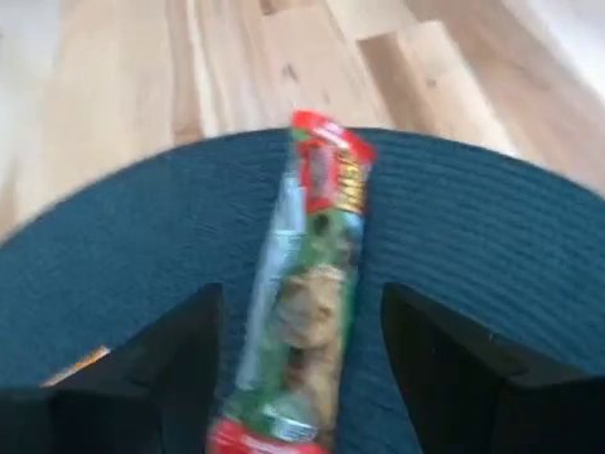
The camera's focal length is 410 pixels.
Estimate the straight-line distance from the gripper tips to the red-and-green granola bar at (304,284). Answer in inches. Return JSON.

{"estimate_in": 1.0}

